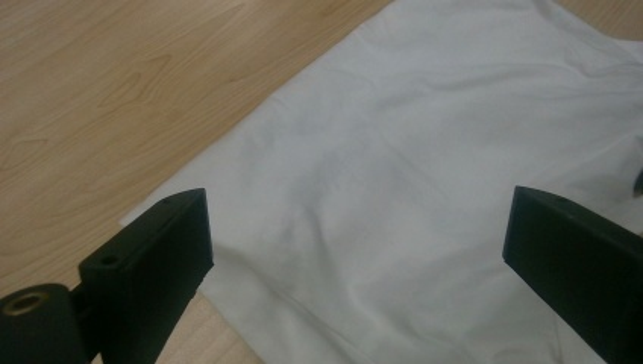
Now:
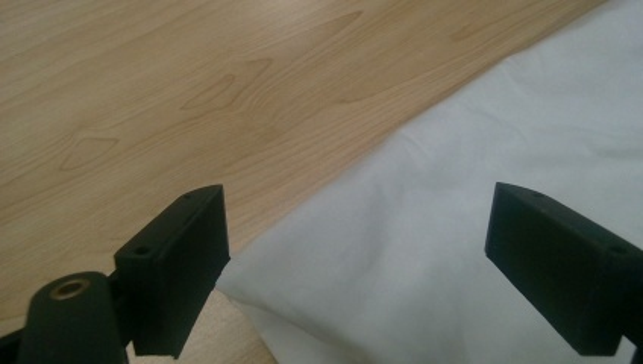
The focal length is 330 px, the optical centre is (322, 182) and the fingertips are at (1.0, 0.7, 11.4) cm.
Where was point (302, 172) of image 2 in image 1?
[201, 140]
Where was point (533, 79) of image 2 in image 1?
[380, 38]
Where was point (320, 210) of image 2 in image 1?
[207, 163]
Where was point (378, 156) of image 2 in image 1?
[252, 117]
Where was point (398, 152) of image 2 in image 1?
[266, 111]
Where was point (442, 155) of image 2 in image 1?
[305, 108]
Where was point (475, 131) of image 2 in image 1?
[333, 85]
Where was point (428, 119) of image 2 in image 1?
[293, 82]
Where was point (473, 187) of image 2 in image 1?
[335, 129]
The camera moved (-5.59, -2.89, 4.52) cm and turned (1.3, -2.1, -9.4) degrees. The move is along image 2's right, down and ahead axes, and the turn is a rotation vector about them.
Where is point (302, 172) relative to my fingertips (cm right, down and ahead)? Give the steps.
In image 1: (201, 140)
Lens distortion: small
Without the rotation = (201, 140) rotated by (-1.3, 2.1, 9.4) degrees = (223, 130)
Disparity in x = 223 - 302 = -79 px
Pixels from centre = 223 - 322 = -99 px
Depth = (focal length · move right - pixels from centre · move ahead) / disparity = (330 · (-5.59) - (-99) · 4.52) / (-79) = (-1844.7 - (-447.48)) / (-79) = -1397.22 / (-79) = 17.7 cm
Right of the camera = (x - centre x) · depth / focal length = (302 - 322) · 17.7 / 330 = -1.1 cm
Down from the camera = (y - centre y) · depth / focal length = (172 - 182) · 17.7 / 330 = -0.5 cm
Offset = (right, down, depth) - fingertips = (-1.1, -0.5, 17.7) - (1.0, 0.7, 11.4) = (-2.1, -1.2, 6.3) cm
Between the fingers? no
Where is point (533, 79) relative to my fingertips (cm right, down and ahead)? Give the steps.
In image 1: (380, 38)
Lens distortion: small
Without the rotation = (380, 38) rotated by (-1.3, 2.1, 9.4) degrees = (414, 58)
Disparity in x = 414 - 533 = -119 px
Pixels from centre = 414 - 322 = 92 px
Depth = (focal length · move right - pixels from centre · move ahead) / disparity = (330 · (-5.59) - 92 · 4.52) / (-119) = (-1844.7 - 415.84) / (-119) = -2260.54 / (-119) = 19.0 cm
Right of the camera ≈ 12.3 cm
Down from the camera ≈ -6.0 cm
Offset = (right, down, depth) - fingertips = (12.3, -6.0, 19.0) - (1.0, 0.7, 11.4) = (11.3, -6.7, 7.6) cm
Between the fingers? no
